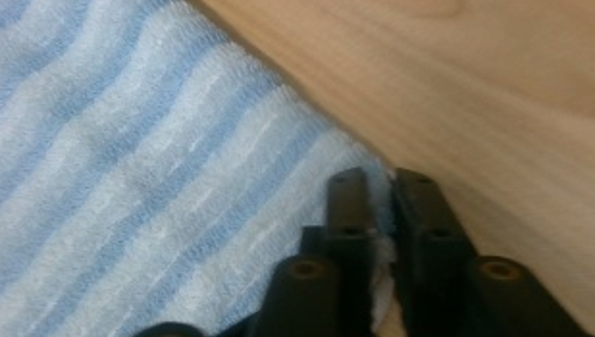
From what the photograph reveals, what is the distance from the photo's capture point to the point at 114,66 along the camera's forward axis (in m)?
0.122

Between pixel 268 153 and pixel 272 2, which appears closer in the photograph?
pixel 268 153

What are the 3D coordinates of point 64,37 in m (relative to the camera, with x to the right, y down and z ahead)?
(-0.067, -0.038, 0.129)

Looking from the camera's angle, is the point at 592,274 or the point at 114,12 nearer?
the point at 592,274

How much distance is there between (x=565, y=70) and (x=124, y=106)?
0.399ft

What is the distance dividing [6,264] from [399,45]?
0.402ft

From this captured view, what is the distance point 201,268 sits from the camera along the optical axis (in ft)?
0.332

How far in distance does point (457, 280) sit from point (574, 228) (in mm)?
57

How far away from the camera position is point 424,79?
11.8 centimetres

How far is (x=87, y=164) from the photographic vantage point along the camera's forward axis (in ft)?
0.381

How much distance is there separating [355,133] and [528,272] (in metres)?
0.060

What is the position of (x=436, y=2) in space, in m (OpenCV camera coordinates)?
(0.040, -0.048, 0.120)

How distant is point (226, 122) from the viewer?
0.108 metres

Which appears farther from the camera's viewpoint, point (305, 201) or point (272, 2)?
point (272, 2)

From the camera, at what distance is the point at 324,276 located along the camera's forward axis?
69 mm

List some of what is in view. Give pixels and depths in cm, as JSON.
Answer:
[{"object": "towel", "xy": [103, 178], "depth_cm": 11.4}]

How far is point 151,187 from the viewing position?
0.110 m

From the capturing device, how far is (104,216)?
0.363 feet
